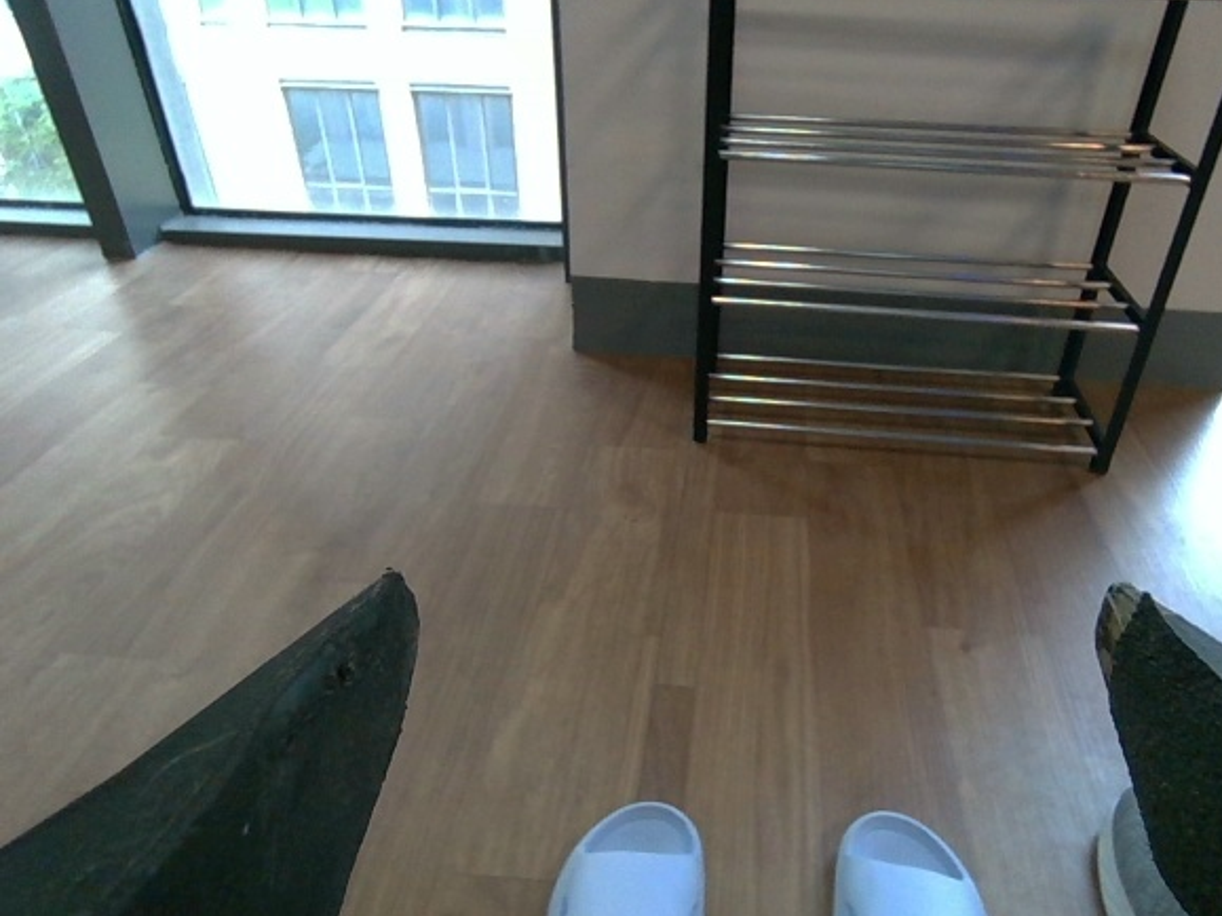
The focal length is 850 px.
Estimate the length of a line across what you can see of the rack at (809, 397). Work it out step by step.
Actual size ≈ 49.3 cm
Edge pixels: (705, 172), (1205, 190)
Apparent size = √((1205 - 705)² + (190 - 172)²) = 500 px
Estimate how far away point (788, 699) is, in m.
0.72
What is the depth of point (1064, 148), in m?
0.94
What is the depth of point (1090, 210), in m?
1.04
